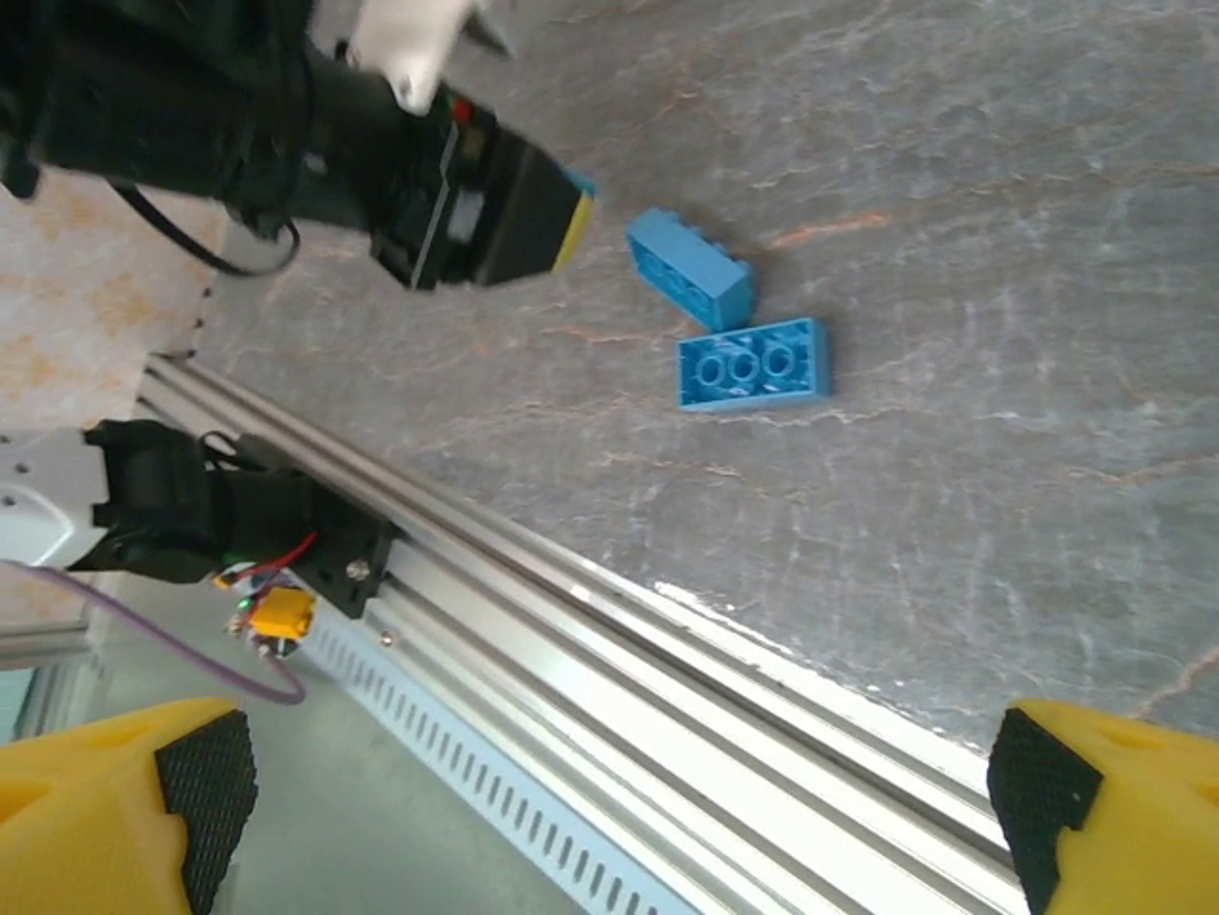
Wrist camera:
In the real scene, the light blue lego at 709,284 and the aluminium rail at 675,771 are separated by 22.3 cm, point to point.
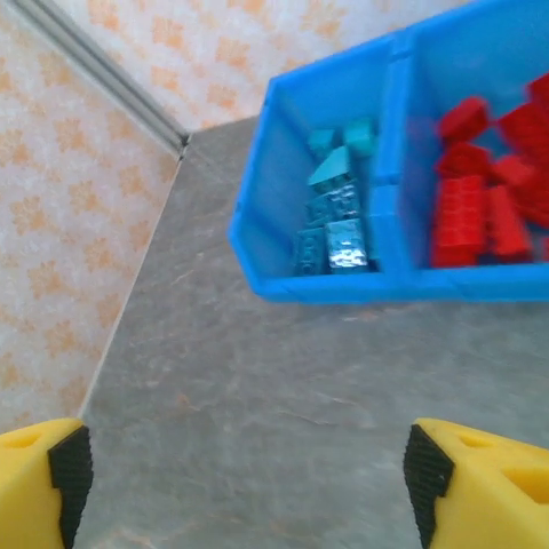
In the real scene, the light blue lego at 331,174 and the translucent blue plastic bin at 486,48 are separated by 17.9 cm, point to point.
